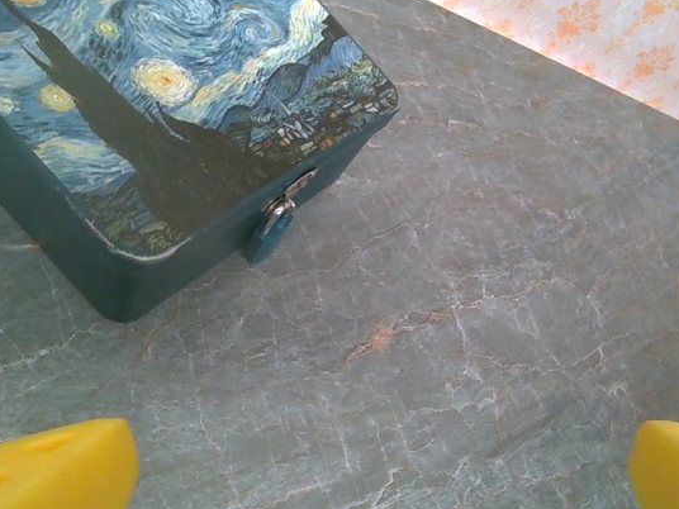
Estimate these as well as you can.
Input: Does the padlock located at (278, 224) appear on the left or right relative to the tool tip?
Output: Left
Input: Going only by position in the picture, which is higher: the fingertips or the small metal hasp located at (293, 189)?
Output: The small metal hasp located at (293, 189)
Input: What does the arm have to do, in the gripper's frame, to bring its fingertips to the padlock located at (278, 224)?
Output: Left 5.4 cm, down 2.2 cm, forward 16.6 cm
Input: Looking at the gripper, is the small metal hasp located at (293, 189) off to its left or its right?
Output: Left
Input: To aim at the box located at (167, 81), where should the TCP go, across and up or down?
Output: Left 8.7 cm, up 5.0 cm
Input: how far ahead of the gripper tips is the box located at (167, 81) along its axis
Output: ~14.0 cm
